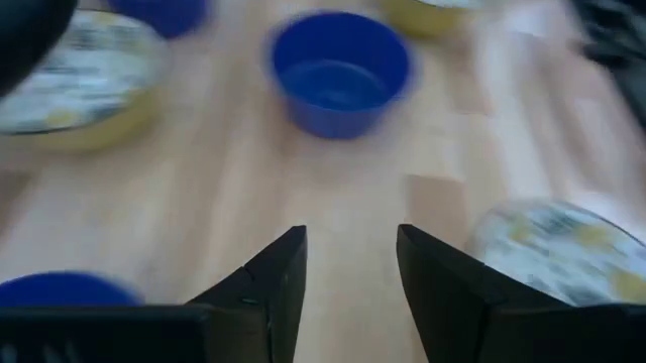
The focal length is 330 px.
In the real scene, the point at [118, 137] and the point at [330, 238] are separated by 6.9 inches, point to point.
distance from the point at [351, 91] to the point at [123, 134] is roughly 7.5 inches
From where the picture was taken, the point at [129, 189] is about 9.2 inches away.
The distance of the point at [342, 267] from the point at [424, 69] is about 8.6 inches.
